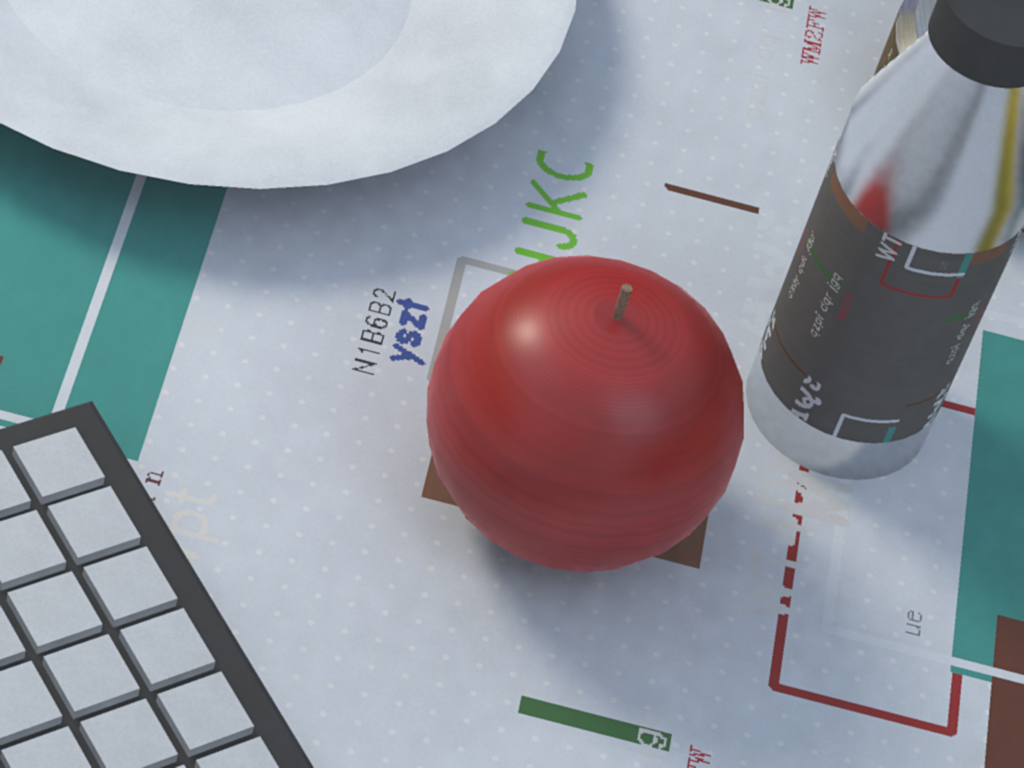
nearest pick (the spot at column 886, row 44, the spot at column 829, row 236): the spot at column 829, row 236
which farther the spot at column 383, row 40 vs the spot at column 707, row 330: the spot at column 383, row 40
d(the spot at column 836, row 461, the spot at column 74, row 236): 20.3 cm
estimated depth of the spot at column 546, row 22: 88.6 cm
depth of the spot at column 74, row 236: 82.8 cm
